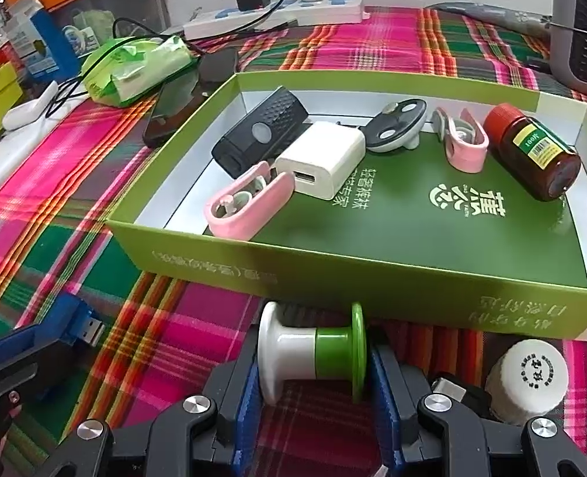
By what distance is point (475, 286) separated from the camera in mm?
99

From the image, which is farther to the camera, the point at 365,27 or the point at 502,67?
the point at 365,27

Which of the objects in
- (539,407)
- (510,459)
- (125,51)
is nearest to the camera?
(510,459)

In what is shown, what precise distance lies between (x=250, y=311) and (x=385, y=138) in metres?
0.109

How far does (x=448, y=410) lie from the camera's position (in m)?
0.071

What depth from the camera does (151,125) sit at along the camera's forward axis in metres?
0.254

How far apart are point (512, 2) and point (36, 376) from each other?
638 mm

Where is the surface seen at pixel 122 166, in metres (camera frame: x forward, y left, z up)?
(0.240, 0.126, 0.053)

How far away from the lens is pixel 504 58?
0.282m

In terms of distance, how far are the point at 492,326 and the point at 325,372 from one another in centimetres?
6.5

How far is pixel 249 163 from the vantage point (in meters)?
0.184

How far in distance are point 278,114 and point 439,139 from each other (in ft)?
0.311

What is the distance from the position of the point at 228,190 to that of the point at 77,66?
0.543 m

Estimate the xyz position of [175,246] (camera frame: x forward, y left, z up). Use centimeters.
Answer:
(13.4, 4.6, -0.3)

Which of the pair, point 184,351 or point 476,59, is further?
point 476,59

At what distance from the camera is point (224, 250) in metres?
0.125

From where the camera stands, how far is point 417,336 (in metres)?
0.124

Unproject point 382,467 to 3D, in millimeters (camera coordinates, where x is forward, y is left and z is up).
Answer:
(89, -26, -68)

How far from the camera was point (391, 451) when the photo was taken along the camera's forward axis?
6.8 centimetres

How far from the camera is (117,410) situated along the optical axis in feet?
0.397

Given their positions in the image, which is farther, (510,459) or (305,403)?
(305,403)

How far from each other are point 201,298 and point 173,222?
5.2 centimetres

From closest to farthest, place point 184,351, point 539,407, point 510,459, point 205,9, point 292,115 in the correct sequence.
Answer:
point 510,459
point 539,407
point 184,351
point 292,115
point 205,9
